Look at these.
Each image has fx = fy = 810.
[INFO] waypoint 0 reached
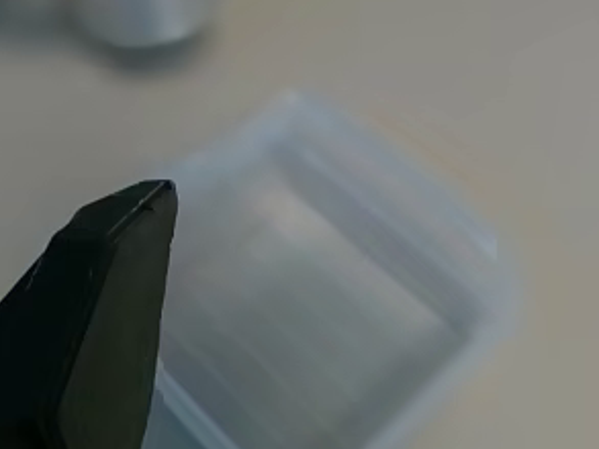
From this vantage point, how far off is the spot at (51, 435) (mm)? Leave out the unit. 78
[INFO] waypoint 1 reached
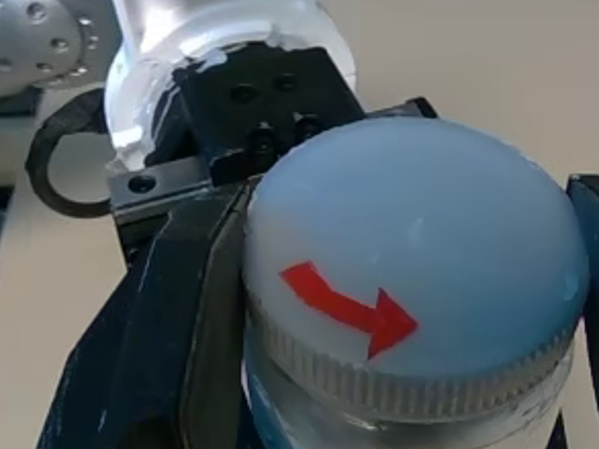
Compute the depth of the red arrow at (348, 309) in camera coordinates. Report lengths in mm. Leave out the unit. 109
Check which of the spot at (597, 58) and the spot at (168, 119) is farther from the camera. spot at (597, 58)
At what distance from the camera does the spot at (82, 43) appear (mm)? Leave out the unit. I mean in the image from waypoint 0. 374
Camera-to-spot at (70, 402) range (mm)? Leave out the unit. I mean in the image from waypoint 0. 81
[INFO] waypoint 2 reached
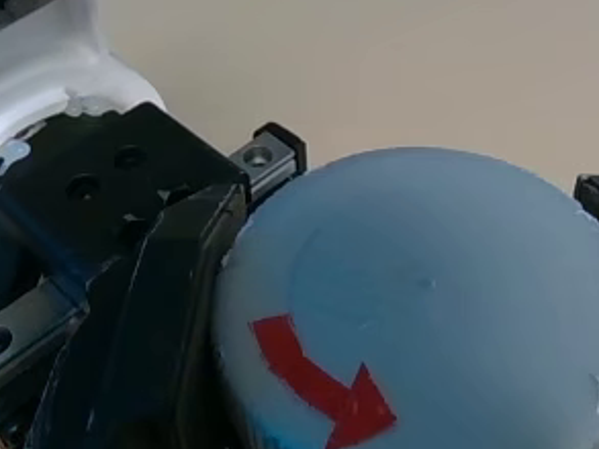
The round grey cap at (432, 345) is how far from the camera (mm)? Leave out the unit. 90
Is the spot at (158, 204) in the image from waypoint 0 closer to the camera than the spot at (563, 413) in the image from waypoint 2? no
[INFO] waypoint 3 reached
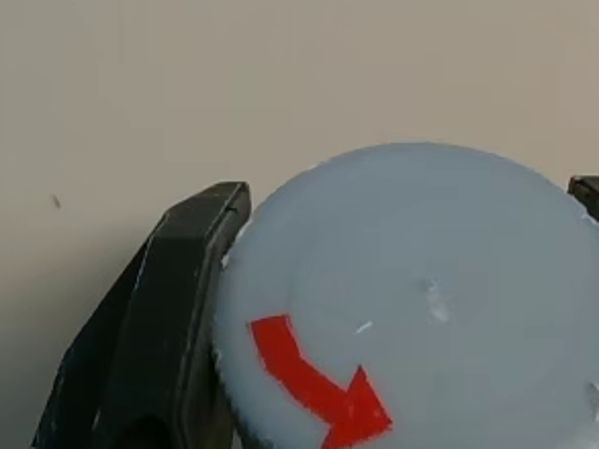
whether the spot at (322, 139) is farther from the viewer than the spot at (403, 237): yes
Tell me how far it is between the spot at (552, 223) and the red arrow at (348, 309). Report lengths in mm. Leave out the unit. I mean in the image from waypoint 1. 31
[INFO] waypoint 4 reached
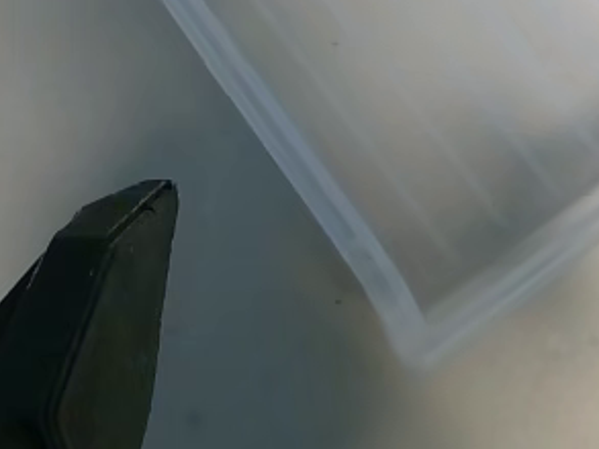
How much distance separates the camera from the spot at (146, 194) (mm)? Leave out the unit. 121
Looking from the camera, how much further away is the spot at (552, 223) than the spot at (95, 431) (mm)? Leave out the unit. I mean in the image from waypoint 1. 29
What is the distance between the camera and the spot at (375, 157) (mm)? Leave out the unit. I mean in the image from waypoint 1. 122
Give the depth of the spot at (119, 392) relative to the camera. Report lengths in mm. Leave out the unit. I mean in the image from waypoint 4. 104
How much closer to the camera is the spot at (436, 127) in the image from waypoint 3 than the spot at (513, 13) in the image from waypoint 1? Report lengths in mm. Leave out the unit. 417
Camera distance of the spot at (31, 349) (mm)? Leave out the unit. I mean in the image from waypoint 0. 84
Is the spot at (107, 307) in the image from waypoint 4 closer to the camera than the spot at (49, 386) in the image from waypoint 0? no
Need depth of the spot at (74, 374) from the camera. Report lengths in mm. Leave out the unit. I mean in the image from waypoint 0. 83
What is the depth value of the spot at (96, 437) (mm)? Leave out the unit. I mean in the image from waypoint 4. 95
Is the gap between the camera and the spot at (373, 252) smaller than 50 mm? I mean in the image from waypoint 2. no
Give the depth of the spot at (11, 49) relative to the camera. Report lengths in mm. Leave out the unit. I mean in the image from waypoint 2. 137
